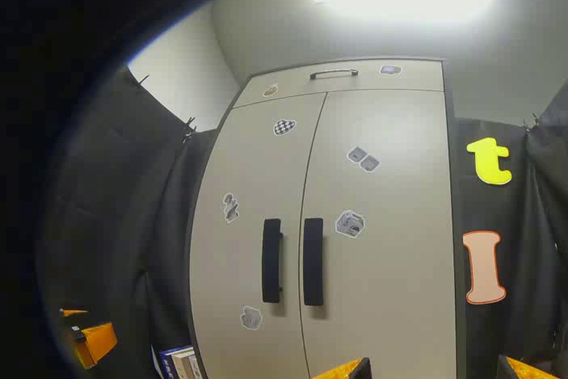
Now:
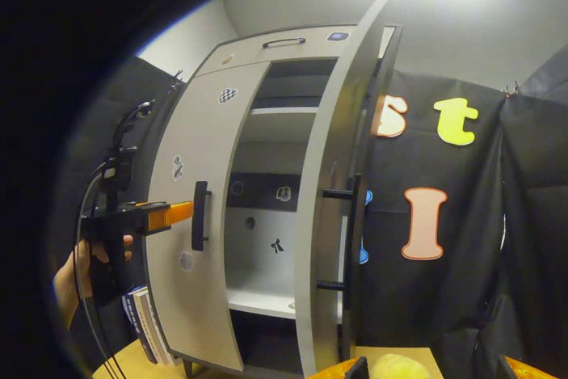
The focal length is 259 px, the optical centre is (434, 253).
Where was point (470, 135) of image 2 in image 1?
[507, 173]
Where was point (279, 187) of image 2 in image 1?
hidden
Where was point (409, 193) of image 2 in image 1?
[465, 238]
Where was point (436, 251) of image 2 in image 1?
[500, 292]
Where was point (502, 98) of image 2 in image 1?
[524, 133]
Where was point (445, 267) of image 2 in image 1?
[508, 307]
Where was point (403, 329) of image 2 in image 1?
[481, 373]
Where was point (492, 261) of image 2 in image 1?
[553, 292]
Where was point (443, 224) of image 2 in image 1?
[500, 264]
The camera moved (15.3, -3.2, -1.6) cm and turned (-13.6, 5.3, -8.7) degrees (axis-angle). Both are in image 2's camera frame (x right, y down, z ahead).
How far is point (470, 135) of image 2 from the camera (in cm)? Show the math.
Match in image 1: (507, 173)
Lens distortion: too large to triangulate
Depth ≈ 105.6 cm
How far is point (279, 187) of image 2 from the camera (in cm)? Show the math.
Match in image 1: hidden, so can't triangulate
Depth ≈ 65.8 cm
